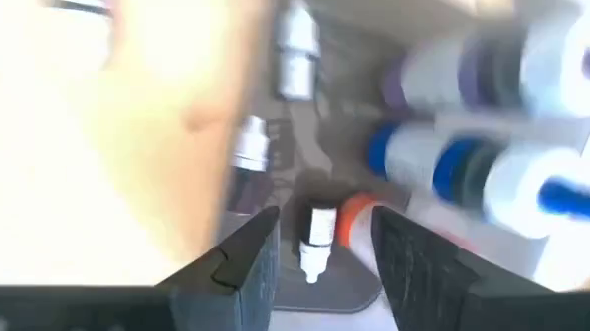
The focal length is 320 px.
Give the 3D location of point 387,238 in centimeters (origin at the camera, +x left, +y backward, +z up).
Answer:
(-2.5, -8.8, -2.0)

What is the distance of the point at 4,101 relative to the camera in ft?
0.453

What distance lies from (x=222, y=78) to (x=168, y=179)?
59 millimetres

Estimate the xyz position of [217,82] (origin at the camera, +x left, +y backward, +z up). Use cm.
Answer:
(3.9, -16.4, 4.2)

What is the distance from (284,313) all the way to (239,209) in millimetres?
76

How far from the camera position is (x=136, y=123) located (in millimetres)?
156

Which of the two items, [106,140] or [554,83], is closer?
[554,83]

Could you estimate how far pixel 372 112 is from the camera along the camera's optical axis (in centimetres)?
19.3

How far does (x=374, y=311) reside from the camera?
224 mm

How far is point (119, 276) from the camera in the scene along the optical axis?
0.168 meters

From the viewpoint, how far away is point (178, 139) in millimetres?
163

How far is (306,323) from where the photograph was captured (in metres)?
0.209

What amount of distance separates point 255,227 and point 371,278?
0.509 feet

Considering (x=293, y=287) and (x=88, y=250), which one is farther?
(x=293, y=287)

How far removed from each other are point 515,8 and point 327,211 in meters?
0.179

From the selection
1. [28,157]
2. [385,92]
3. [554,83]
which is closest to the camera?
[554,83]

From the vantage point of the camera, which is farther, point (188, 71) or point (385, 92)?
point (385, 92)

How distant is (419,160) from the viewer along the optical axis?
0.150m

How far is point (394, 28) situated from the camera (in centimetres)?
18.7

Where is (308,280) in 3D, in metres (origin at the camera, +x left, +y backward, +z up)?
(-0.008, -0.200, -0.071)

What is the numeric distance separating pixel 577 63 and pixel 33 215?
223mm

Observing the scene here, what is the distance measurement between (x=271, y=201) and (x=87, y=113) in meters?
0.101

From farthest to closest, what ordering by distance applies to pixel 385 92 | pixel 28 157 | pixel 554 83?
pixel 385 92
pixel 28 157
pixel 554 83
